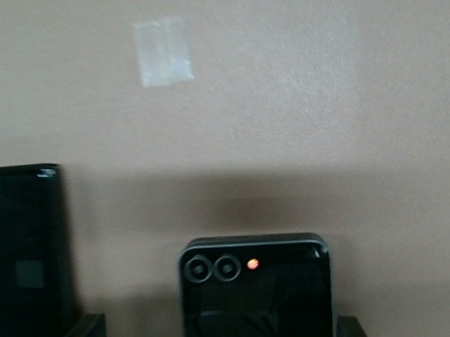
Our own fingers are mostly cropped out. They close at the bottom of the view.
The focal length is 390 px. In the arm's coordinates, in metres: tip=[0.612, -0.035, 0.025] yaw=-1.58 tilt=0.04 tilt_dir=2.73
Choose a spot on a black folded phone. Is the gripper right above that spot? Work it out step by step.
Black folded phone: at (260, 324)
Where the gripper would land: (222, 324)
Offset right in the picture ~ 0.016 m
Offset up in the picture ~ 0.001 m
Picture right, in the arm's axes = (cos(yaw), sin(yaw)) = (cos(-1.58), sin(-1.58)) = (-0.009, -1.000)
Picture up, in the arm's axes = (-sin(yaw), cos(yaw)) = (1.000, -0.009)
Move = offset right * picture right + offset up * picture up = 0.016 * (-0.009, -1.000) + 0.001 * (1.000, -0.009) = (0.001, -0.016) m
Goal = tip + move = (0.612, -0.035) + (0.001, -0.016) = (0.613, -0.051) m
Length of the move = sqrt(0.001**2 + (-0.016)**2) = 0.016 m
Lined up (within 0.02 m)? 0.016 < 0.02, so yes
